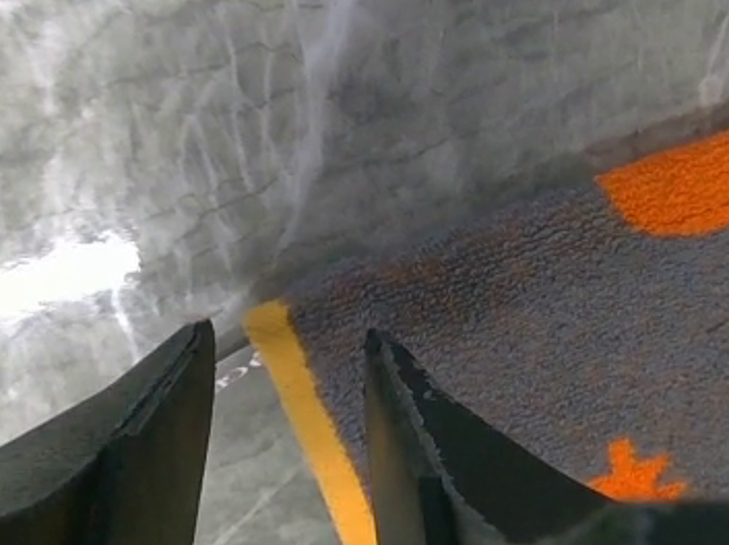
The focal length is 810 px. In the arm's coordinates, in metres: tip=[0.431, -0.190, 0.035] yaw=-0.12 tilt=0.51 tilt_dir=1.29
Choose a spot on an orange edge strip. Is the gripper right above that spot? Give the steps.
Orange edge strip: pixel (269, 327)
Where the gripper would land: (283, 296)
Error right in the picture ≈ -0.003 m
Error up in the picture ≈ -0.007 m
Picture right, in the arm's axes = (cos(yaw), sin(yaw)) = (cos(-0.12), sin(-0.12)) = (0.993, -0.120)
Picture up, in the arm's axes = (-sin(yaw), cos(yaw)) = (0.120, 0.993)
Move = error right · picture right + error up · picture up = -0.003 · (0.993, -0.120) + (-0.007) · (0.120, 0.993) = (-0.004, -0.007) m
Goal = tip + move = (0.431, -0.190) + (-0.004, -0.007) = (0.427, -0.197) m
Length of the move = √((-0.004)² + (-0.007)²) = 0.008 m
Lined up (within 0.02 m)? 0.008 < 0.02, so yes
